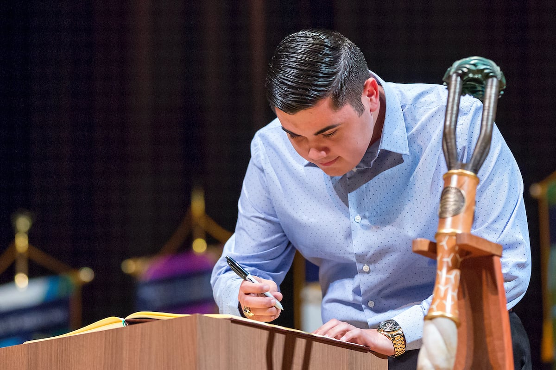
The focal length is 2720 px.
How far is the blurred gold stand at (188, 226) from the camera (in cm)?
596.4
